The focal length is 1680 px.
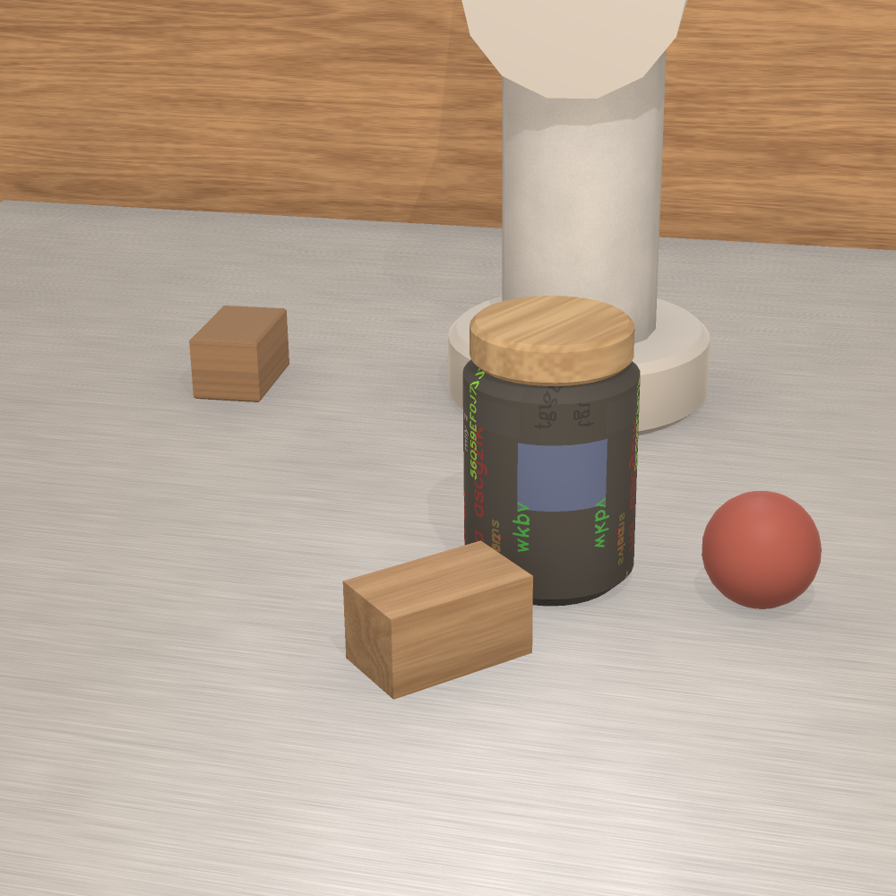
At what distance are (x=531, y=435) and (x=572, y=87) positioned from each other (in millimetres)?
191

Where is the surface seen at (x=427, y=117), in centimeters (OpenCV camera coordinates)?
(-1.3, -21.1, 107.2)

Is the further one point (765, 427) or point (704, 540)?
point (765, 427)

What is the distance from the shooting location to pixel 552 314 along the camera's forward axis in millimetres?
607

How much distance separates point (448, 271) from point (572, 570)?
0.427 metres

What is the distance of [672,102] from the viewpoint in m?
1.030

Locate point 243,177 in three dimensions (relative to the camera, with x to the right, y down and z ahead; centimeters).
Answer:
(-13.6, -18.0, 111.9)

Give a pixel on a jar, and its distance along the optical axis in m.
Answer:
(553, 442), 0.586 m

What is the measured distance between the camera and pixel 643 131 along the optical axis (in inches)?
29.09

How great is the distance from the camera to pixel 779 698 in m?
0.557

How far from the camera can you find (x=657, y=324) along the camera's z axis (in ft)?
2.627

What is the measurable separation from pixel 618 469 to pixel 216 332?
27.8 centimetres

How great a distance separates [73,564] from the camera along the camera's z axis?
65.4cm

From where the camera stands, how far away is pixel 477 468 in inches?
23.87

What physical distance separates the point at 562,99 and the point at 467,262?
0.300 metres

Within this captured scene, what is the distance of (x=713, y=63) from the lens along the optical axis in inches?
39.93

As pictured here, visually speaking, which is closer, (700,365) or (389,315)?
(700,365)

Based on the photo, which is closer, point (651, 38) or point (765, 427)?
point (651, 38)
